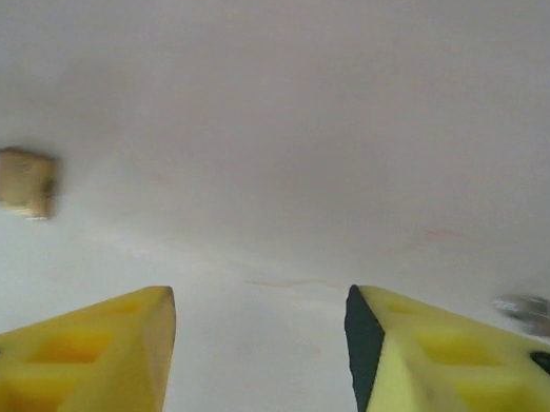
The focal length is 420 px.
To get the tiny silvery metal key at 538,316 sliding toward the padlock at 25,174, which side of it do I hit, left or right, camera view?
Right.
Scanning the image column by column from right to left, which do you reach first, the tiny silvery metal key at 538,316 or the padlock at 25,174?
The tiny silvery metal key.
